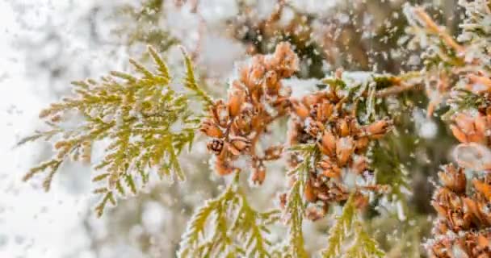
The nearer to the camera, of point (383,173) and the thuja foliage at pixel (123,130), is the thuja foliage at pixel (123,130).
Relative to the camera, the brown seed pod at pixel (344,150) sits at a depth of 259 mm.
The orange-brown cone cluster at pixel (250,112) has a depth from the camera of 266 mm.
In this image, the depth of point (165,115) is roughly 280 mm.
